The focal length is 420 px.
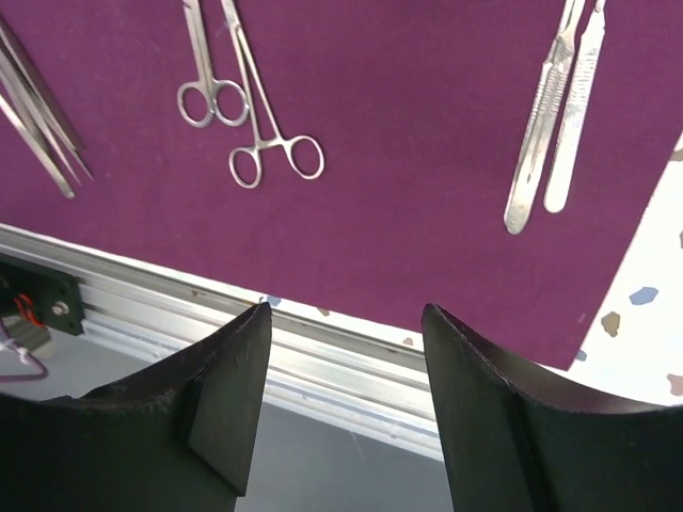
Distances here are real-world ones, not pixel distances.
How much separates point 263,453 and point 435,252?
0.30 m

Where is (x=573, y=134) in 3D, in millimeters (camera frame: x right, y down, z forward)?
(120, -69, 224)

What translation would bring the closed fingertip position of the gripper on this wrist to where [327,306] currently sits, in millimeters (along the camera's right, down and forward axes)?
(-16, 16, 174)

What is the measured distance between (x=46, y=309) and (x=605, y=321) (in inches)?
19.58

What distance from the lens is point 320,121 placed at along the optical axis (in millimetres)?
260

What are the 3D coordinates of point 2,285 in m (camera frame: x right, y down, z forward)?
(-0.348, 0.023, 0.415)

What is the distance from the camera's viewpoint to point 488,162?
0.24 m

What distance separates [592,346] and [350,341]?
0.17 meters

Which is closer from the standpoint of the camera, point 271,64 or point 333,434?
point 271,64

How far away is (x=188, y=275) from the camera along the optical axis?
1.156 ft

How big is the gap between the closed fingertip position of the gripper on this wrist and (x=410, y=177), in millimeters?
136

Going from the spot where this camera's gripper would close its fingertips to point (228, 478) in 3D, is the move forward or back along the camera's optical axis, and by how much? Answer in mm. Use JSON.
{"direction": "back", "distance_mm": 53}

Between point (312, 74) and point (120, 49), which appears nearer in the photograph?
point (312, 74)

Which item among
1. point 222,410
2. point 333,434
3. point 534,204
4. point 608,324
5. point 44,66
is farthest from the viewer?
point 333,434

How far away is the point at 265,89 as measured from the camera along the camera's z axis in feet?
0.86

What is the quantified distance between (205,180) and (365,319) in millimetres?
156

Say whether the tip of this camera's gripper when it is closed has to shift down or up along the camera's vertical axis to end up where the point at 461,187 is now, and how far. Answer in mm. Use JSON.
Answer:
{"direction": "up", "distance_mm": 63}

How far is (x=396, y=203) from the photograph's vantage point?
270mm

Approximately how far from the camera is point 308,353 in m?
0.35

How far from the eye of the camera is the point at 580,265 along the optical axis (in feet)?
0.83

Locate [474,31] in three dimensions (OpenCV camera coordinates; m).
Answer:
(0.064, -0.120, 0.215)

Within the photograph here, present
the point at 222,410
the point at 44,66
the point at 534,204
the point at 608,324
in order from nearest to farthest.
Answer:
the point at 222,410
the point at 534,204
the point at 608,324
the point at 44,66

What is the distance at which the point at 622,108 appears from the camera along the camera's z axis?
21.2cm

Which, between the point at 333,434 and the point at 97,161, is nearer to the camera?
the point at 97,161

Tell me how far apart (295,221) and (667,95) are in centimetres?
22.3

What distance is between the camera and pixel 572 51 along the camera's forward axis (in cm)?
20.7

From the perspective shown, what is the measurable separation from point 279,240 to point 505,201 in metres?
0.16
